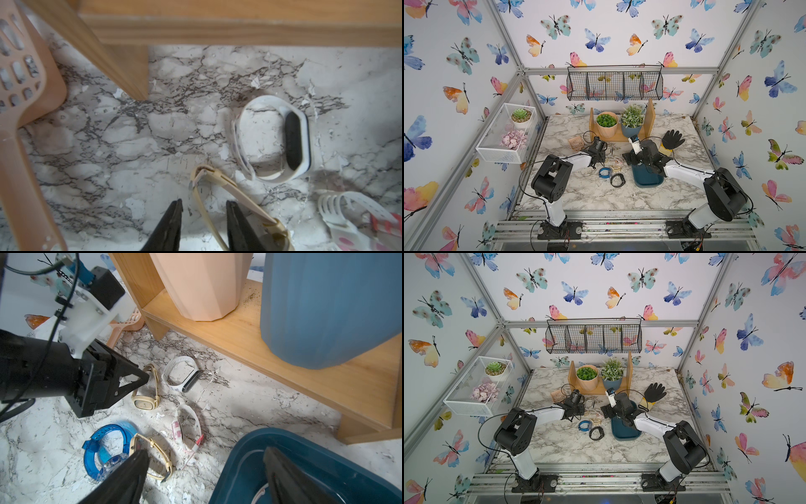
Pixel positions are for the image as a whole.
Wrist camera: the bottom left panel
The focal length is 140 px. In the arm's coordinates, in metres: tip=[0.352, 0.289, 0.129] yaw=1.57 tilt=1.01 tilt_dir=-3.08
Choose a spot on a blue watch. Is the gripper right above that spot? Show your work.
Blue watch: at (104, 448)
Spot straight below the gripper: (211, 462)
Error right in the picture ≈ -0.171 m
Error up in the picture ≈ 0.018 m
Picture right, in the arm's axes = (cos(yaw), sin(yaw)) = (cos(1.57), sin(1.57)) = (0.001, 1.000)
Picture up, in the arm's axes = (-sin(yaw), cos(yaw)) = (-1.000, 0.001)
Move = error right · picture right + error up · picture up = -0.171 · (0.001, 1.000) + 0.018 · (-1.000, 0.001) = (-0.018, -0.171) m
Target = tip + move = (0.352, 0.289) + (-0.018, -0.171) = (0.334, 0.118) m
Length of the move = √((-0.018)² + (-0.171)²) = 0.172 m
Lined up (within 0.02 m)? 0.172 ≥ 0.02, so no
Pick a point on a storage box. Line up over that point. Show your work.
Storage box: at (326, 456)
Spot straight below the gripper: (211, 462)
Error right in the picture ≈ 0.111 m
Error up in the picture ≈ 0.003 m
Picture right, in the arm's axes = (cos(yaw), sin(yaw)) = (cos(1.57), sin(1.57)) = (0.001, 1.000)
Picture up, in the arm's axes = (-sin(yaw), cos(yaw)) = (-1.000, 0.001)
Move = error right · picture right + error up · picture up = 0.111 · (0.001, 1.000) + 0.003 · (-1.000, 0.001) = (-0.003, 0.111) m
Target = tip + move = (0.352, 0.289) + (-0.003, 0.111) = (0.349, 0.400) m
Length of the move = √((-0.003)² + 0.111²) = 0.111 m
Lined up before the move (within 0.02 m)? 0.111 ≥ 0.02, so no
